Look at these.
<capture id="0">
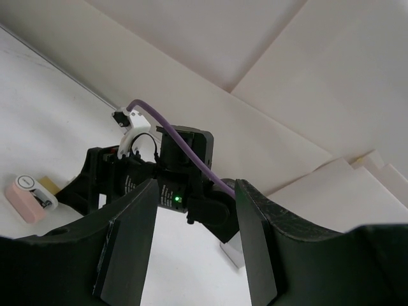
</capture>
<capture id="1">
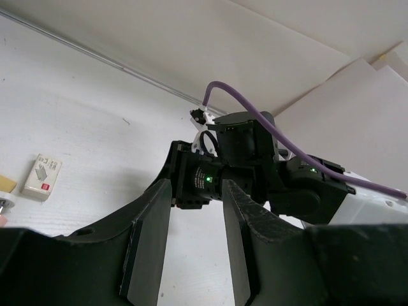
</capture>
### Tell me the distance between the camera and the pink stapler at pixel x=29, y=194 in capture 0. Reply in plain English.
Close to 0.341 m.

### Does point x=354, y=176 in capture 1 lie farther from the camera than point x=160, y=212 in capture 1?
Yes.

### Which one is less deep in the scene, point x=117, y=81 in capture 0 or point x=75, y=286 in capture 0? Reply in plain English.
That's point x=75, y=286 in capture 0.

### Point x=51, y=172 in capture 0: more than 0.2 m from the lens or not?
Yes.

